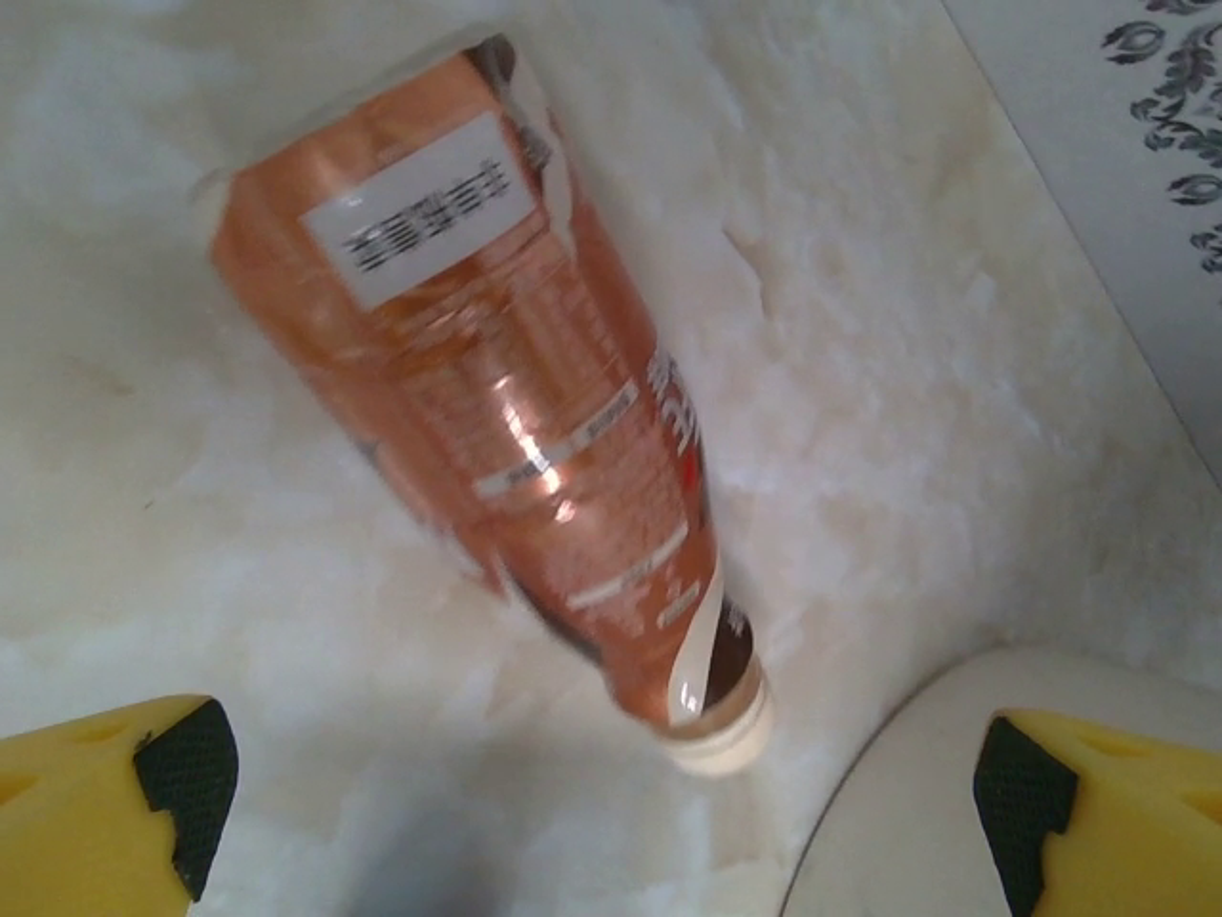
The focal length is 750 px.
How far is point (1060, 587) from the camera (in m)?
0.30
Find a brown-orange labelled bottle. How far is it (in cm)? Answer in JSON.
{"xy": [516, 402], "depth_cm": 10.9}
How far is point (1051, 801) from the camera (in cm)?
8.0
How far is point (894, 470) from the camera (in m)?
0.24
